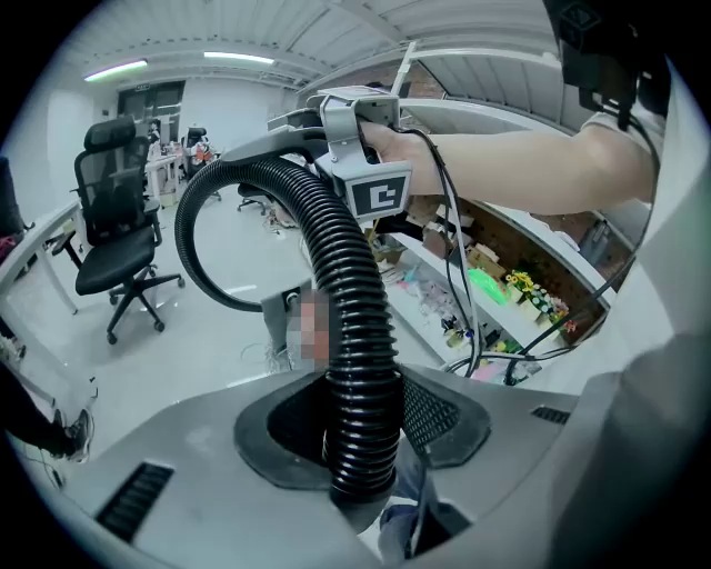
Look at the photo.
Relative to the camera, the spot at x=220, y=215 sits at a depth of 1.773 metres.
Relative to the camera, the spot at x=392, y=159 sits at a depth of 0.145 metres.
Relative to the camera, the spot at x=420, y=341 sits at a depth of 1.184 metres.
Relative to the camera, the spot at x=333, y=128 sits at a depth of 0.110 metres.
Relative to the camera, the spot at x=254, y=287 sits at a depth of 1.121 metres.
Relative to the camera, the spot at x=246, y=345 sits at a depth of 0.794 metres.
